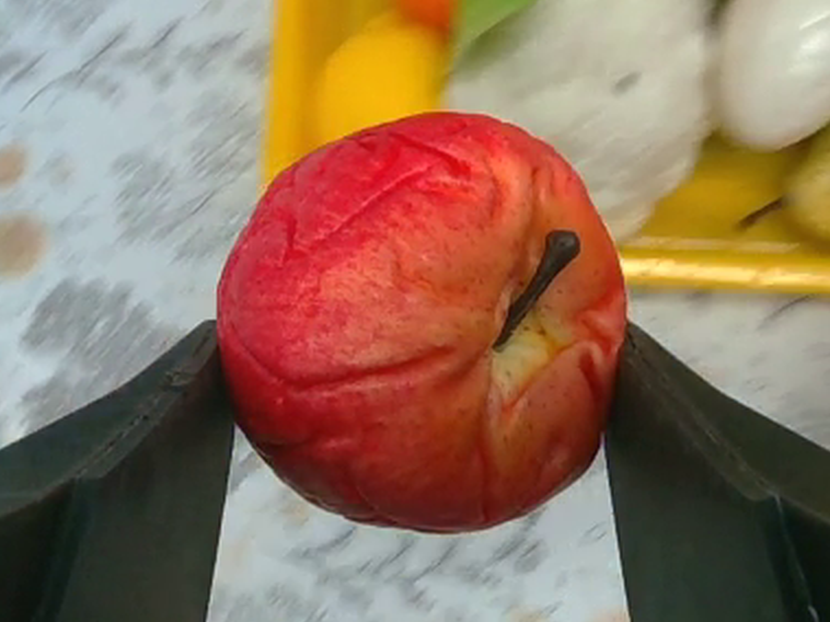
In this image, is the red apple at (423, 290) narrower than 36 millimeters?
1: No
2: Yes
1
